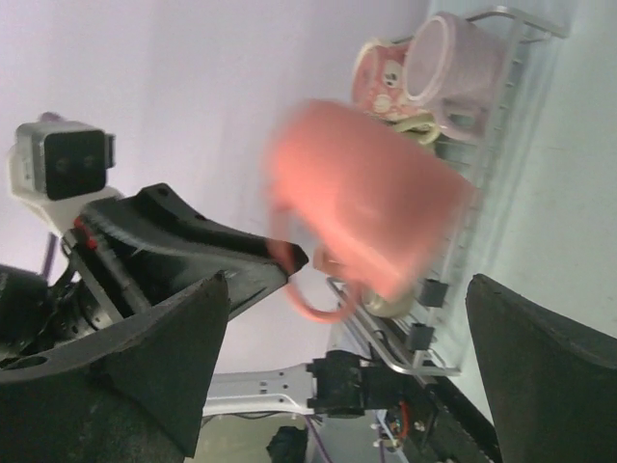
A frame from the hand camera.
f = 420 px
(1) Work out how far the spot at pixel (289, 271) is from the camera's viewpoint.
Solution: Estimated at 226 millimeters.
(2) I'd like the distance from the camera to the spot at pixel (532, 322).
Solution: That's 91 millimeters.
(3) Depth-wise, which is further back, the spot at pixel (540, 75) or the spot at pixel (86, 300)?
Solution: The spot at pixel (540, 75) is farther.
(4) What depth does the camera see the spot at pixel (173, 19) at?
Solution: Maybe 700 millimeters.
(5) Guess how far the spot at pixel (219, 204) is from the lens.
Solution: Looks like 803 millimeters.
